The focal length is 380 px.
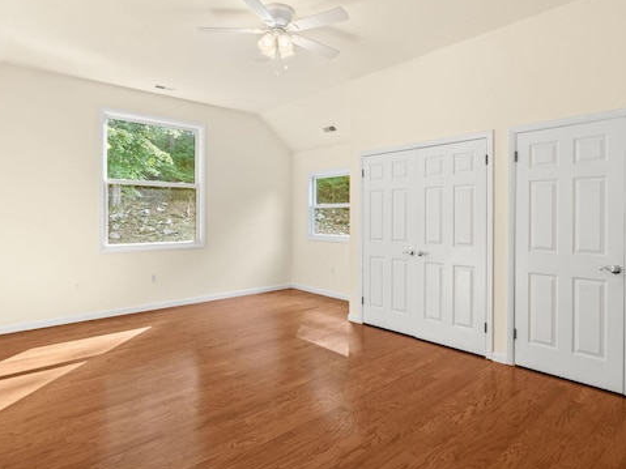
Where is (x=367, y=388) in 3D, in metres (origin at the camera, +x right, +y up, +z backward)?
(0.42, -1.17, -2.90)

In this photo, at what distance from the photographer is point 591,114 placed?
2.81m

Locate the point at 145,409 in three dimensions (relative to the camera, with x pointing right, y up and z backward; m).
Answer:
(-1.14, -1.19, -2.63)

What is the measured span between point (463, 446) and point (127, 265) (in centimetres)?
454

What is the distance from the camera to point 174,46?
3.66 meters

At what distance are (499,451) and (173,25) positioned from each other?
395cm

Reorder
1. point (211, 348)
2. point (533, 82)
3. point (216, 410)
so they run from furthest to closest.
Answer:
1. point (211, 348)
2. point (533, 82)
3. point (216, 410)

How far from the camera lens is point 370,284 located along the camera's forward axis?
4.56 metres

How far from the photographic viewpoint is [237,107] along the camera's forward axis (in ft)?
19.5

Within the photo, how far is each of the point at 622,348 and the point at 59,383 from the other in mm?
4293

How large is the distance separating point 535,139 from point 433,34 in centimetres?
130

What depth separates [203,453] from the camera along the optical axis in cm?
214

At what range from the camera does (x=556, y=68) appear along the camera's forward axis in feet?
9.76

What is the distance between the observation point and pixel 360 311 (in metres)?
4.68

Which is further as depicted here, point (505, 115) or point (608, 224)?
point (505, 115)

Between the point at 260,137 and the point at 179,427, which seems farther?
the point at 260,137

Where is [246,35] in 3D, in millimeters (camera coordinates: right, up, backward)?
(-620, 1858, -3447)

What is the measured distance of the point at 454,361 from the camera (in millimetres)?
3454

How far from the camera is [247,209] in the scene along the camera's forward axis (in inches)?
249

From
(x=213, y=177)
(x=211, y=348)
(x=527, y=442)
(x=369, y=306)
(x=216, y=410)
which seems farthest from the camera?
(x=213, y=177)

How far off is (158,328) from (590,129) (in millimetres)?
4691

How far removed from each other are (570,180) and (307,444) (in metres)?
2.74

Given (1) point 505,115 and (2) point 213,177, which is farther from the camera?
(2) point 213,177
